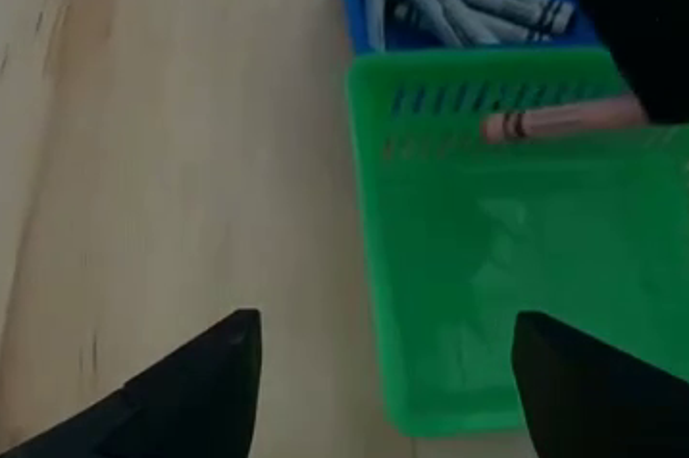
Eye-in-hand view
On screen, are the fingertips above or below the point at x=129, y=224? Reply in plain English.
In the frame, the fingertips are below the point at x=129, y=224.
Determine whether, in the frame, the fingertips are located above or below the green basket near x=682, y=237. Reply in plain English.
In the frame, the fingertips are below the green basket near x=682, y=237.
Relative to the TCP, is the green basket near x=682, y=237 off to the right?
Yes
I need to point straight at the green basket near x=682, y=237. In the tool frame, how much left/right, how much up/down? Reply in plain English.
You'd move 12.2cm to the right and 2.7cm down.
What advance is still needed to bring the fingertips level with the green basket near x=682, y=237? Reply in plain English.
Roughly 12.8cm.
